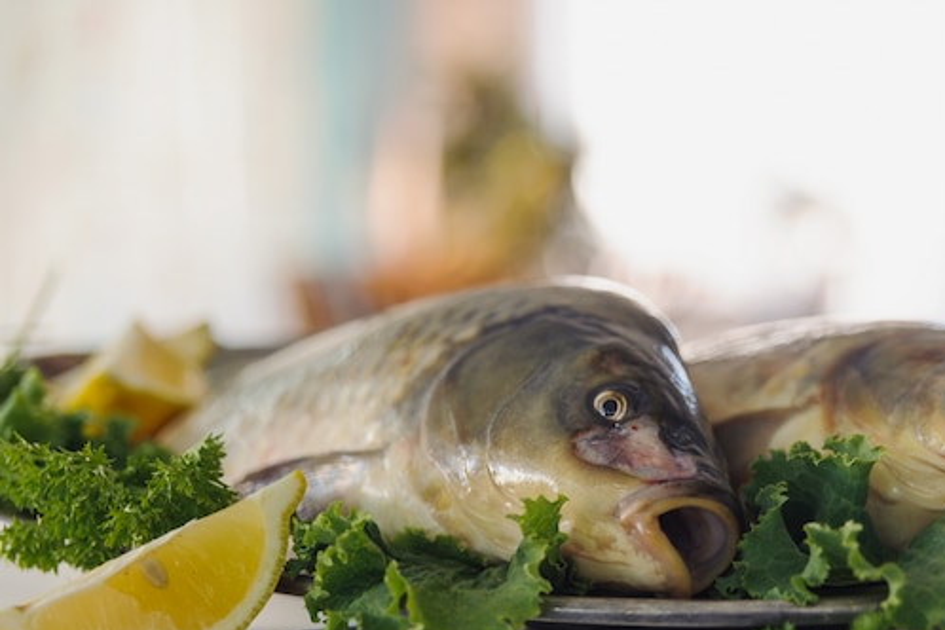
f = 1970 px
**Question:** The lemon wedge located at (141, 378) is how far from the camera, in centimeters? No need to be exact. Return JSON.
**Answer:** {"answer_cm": 100}

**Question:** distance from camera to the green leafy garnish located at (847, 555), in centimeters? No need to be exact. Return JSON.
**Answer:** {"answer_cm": 62}

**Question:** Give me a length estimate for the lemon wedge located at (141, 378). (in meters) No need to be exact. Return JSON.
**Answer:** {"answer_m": 0.08}

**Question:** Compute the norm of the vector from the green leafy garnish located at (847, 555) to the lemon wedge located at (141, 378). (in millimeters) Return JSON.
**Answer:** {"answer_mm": 491}

